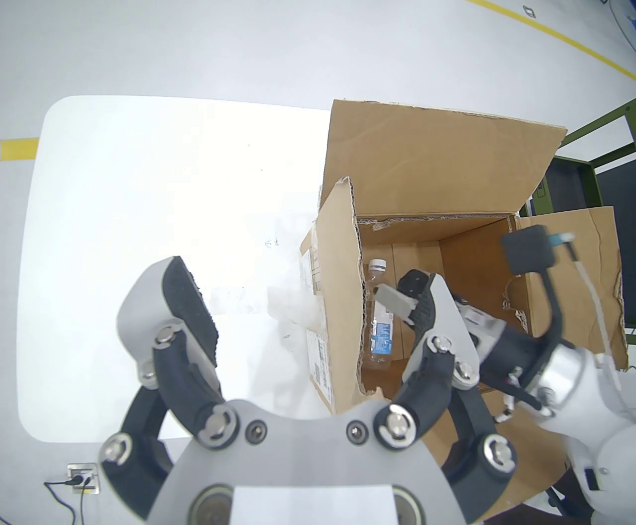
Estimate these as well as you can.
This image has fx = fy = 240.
So how far away from us is the white table at (123, 198) in this picture? No need to be exact. roughly 388 millimetres
So how far away from us is pixel (111, 373) in this picture? No need to be exact. roughly 354 millimetres
So how far away from us is pixel (517, 433) in this picture? No need to be exact. roughly 271 millimetres
